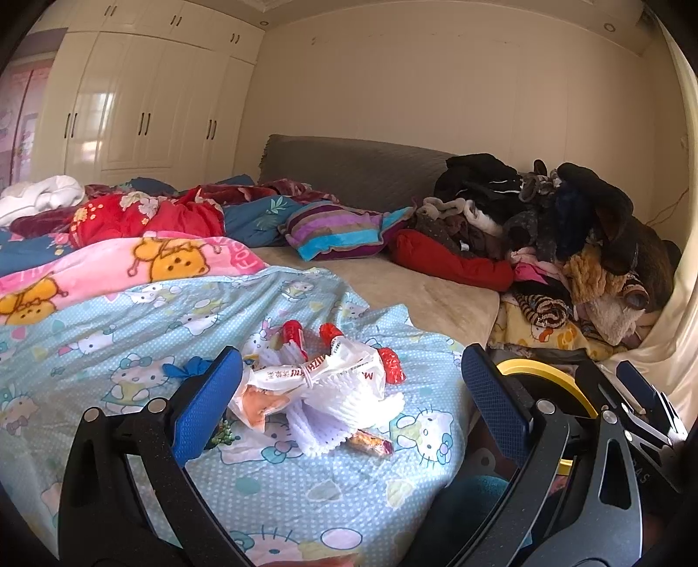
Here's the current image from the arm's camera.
> Depth-wise, the blue cartoon-cat bedsheet at (130,322) or pixel (192,170): which comes first?
the blue cartoon-cat bedsheet at (130,322)
> Compare pixel (262,264) with pixel (539,372): which one is closer to the camera?
pixel (539,372)
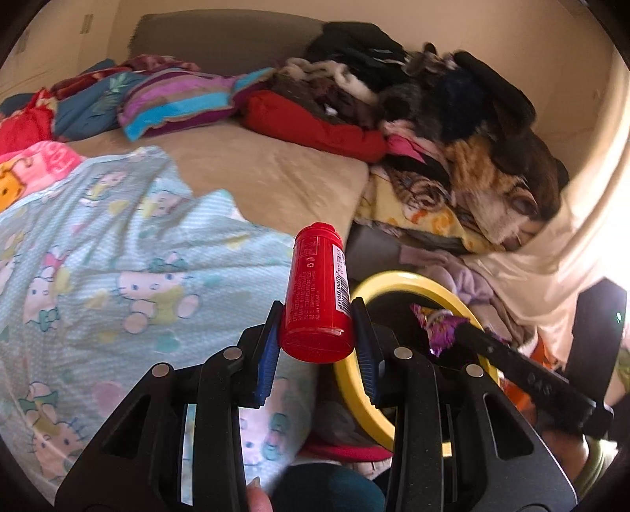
> Depth-wise, the red plastic bottle at (318,295) or the light blue cartoon-print blanket at (118,276): which comes first?
the red plastic bottle
> Compare pixel (290,42) with the yellow-rimmed trash bin at (378,414): which one is closer to the camera?
the yellow-rimmed trash bin at (378,414)
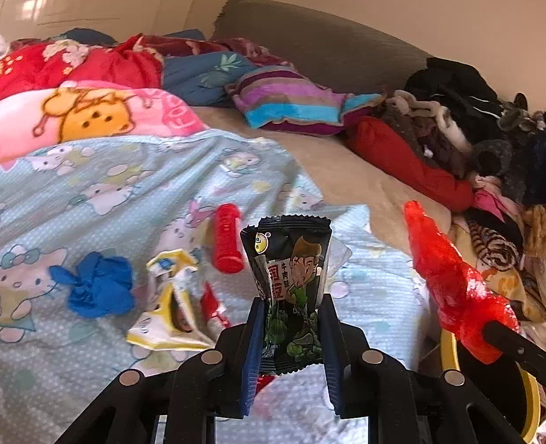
> Depth-wise, the Hello Kitty blanket at (69,208) or the dark green snack wrapper at (290,270): which comes first?
the dark green snack wrapper
> Compare pixel (457,376) with the striped pillow at (289,102): which one is closer to the camera?
pixel (457,376)
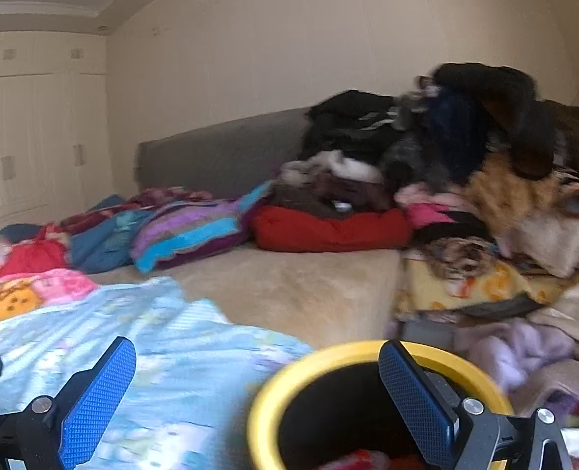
> Depth-wise, pixel (136,142) or pixel (337,15): which comes first?
pixel (337,15)
> Compare pixel (187,285) with pixel (220,157): which one is closer to the camera?
pixel (187,285)
